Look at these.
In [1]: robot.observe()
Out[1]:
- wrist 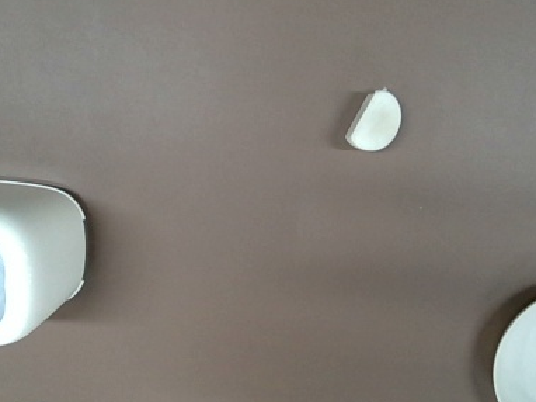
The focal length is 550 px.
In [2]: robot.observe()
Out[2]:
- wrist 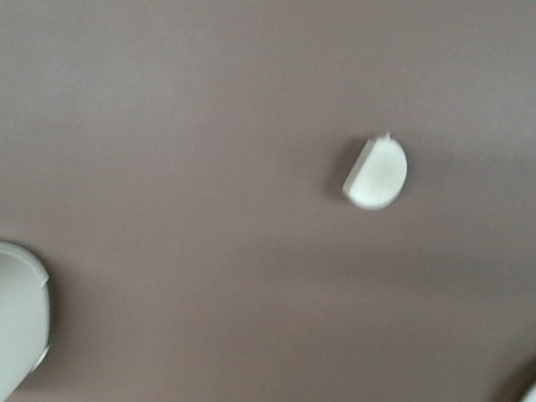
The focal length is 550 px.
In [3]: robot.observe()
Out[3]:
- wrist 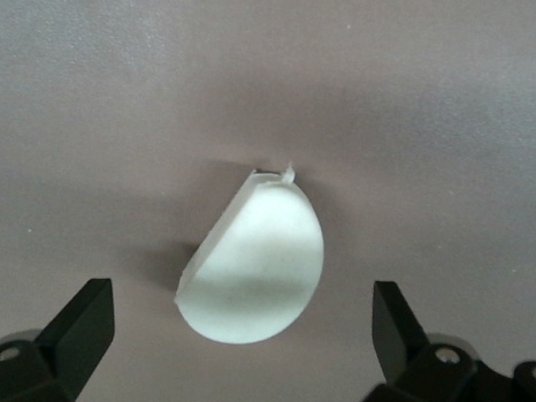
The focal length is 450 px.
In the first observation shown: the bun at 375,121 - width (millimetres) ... 46
